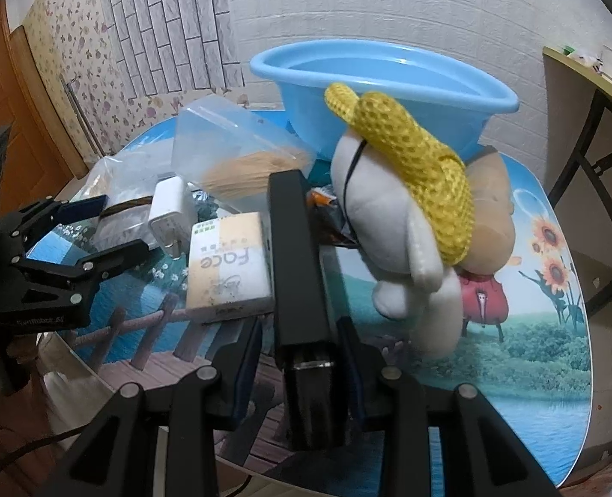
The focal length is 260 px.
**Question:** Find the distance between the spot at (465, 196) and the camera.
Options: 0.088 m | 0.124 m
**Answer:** 0.088 m

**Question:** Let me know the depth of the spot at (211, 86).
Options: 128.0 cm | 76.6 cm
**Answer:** 76.6 cm

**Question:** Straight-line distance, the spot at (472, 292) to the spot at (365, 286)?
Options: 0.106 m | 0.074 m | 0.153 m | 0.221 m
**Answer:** 0.074 m

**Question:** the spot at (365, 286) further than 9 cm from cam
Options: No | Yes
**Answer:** Yes

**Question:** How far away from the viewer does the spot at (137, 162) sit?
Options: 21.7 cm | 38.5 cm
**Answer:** 21.7 cm

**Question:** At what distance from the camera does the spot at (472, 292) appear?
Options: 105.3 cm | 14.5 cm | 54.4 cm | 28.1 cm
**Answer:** 14.5 cm

